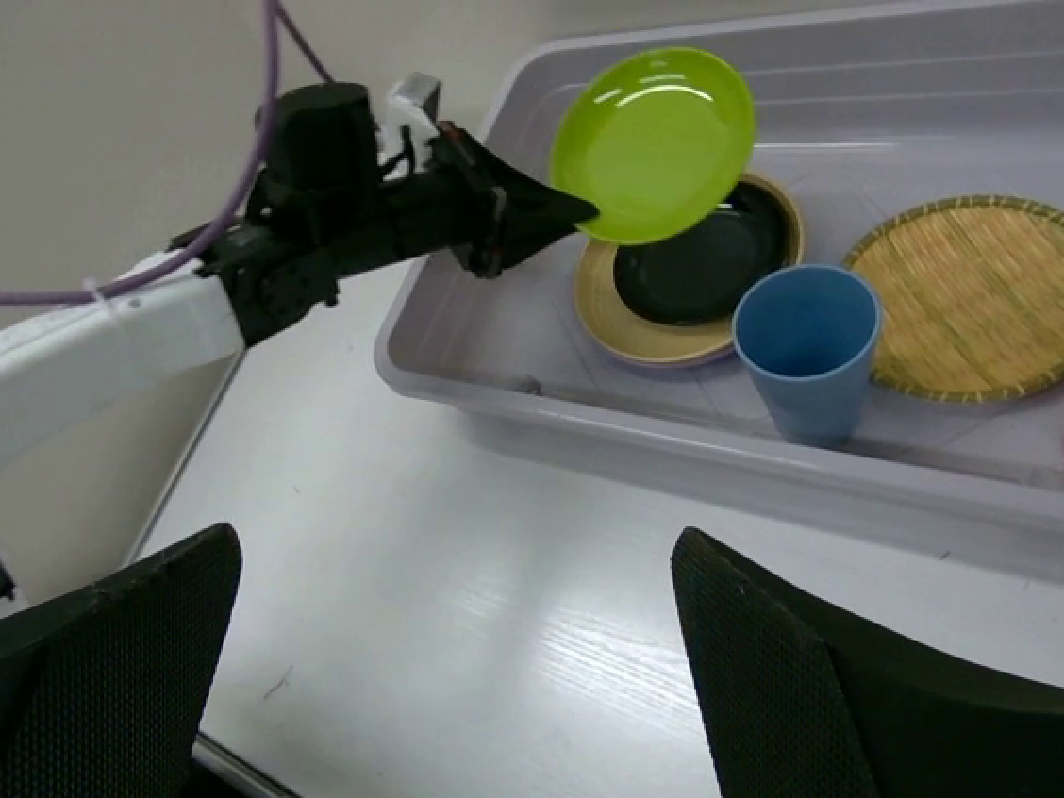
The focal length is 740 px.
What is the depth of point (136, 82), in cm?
79.0
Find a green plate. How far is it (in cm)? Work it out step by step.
Pixel: (651, 146)
Opposite edges: (576, 194), (747, 87)
Size in the image = √((747 - 576)² + (194 - 87)²) = 202 px
Actual size ≈ 13.9 cm
Depth = focal length · actual size / size in the image = 740 · 13.9 / 202 = 50.9 cm
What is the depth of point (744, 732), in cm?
10.7
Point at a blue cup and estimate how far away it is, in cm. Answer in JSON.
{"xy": [808, 321], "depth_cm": 50.8}
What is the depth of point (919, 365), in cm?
53.6
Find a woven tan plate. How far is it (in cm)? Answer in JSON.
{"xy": [966, 272], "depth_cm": 55.2}
